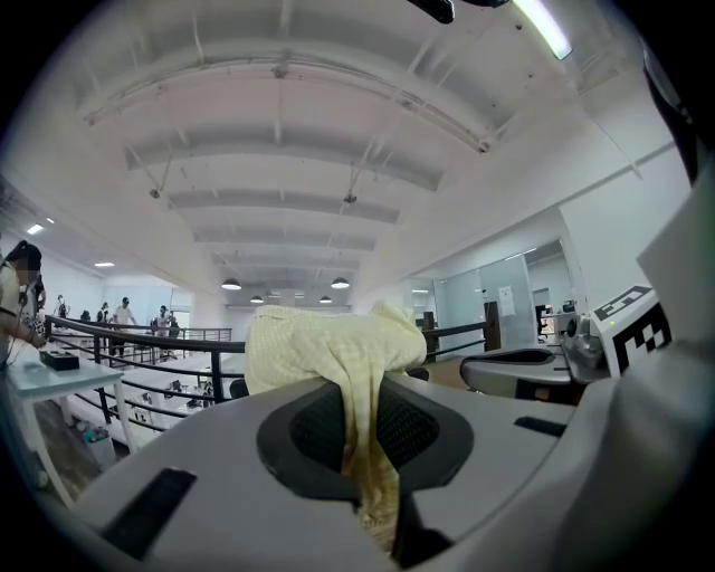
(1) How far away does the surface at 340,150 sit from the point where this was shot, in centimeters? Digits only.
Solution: 217
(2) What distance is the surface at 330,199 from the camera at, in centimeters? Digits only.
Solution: 325
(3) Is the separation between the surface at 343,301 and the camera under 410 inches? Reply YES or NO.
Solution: YES
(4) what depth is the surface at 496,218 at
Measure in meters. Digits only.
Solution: 1.84
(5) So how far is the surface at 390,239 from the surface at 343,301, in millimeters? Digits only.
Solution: 3225
